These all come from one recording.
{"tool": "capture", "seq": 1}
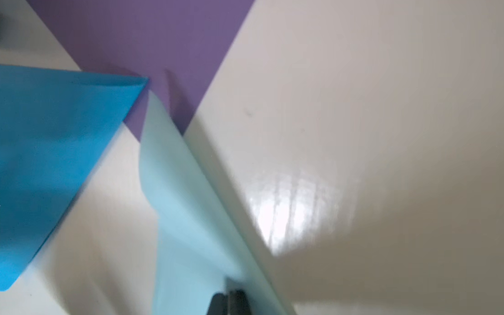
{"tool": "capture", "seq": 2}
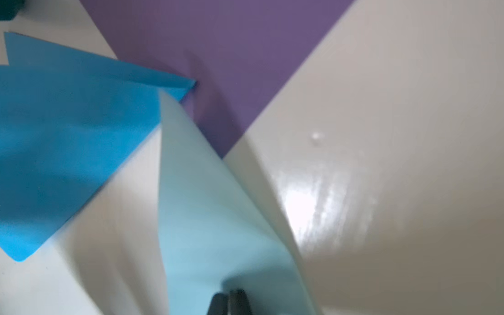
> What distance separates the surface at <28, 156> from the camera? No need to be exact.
13 cm
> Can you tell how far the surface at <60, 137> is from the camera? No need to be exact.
12 cm
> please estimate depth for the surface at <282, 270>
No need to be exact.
8 cm
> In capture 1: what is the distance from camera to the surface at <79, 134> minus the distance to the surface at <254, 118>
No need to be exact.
4 cm
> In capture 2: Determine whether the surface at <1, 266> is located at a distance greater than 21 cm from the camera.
yes
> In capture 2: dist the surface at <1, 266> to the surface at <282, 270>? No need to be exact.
32 cm
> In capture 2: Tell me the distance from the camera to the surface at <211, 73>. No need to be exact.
8 cm
